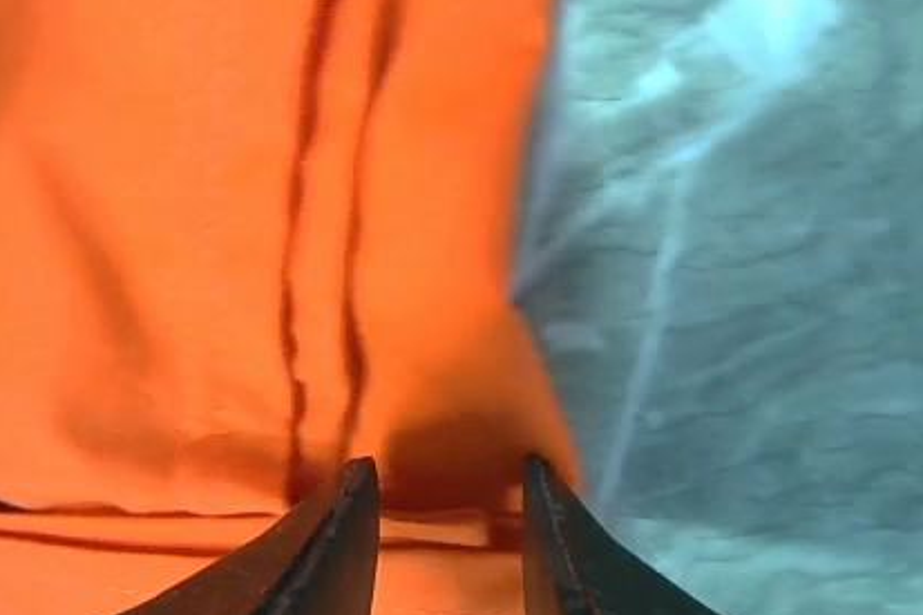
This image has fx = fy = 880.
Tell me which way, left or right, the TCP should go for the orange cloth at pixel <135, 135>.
left

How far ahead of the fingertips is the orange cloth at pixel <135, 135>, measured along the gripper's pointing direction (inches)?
1.3

